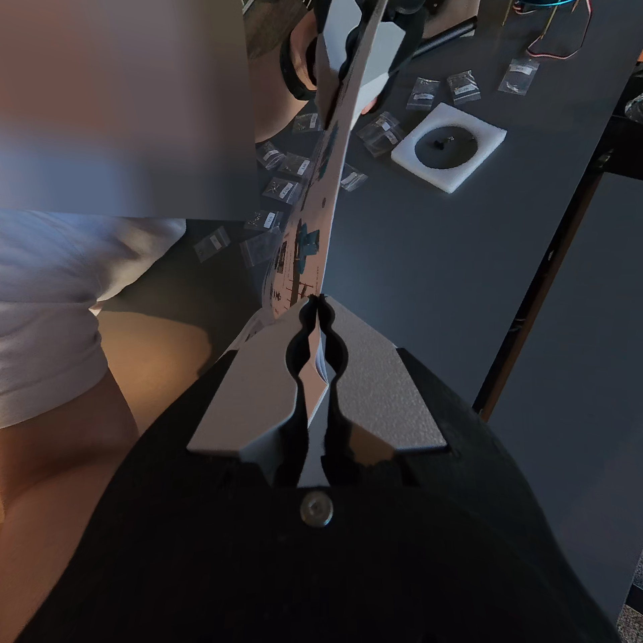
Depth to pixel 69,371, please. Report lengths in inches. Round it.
About 10in
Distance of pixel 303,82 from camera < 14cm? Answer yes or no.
No
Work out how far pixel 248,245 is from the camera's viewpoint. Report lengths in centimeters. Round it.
About 45cm
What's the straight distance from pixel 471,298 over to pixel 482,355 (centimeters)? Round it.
About 7cm
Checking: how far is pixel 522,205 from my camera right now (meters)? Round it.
About 0.37m
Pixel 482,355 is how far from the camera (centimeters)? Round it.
About 33cm
